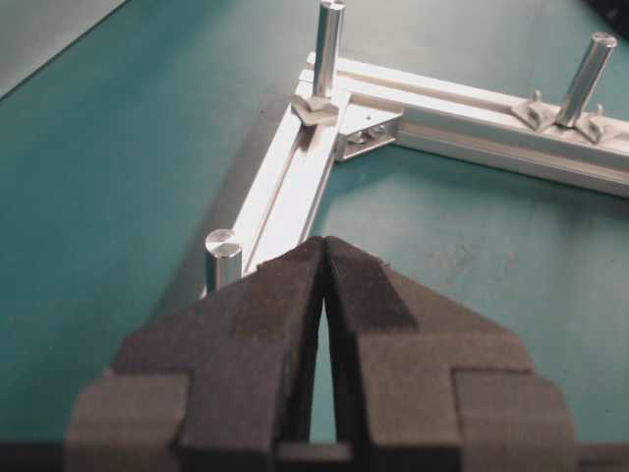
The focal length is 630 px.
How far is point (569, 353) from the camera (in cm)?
28.0
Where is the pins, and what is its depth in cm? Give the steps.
Location: (221, 258)
Opposite edges: (204, 261), (241, 261)
Apparent size = 241 - 204 = 37 px
True size ≈ 1.1 cm
Depth = focal length × true size / apparent size = 630 × 1.1 / 37 = 18.7 cm
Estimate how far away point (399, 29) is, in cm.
46.0
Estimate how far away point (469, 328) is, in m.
0.083
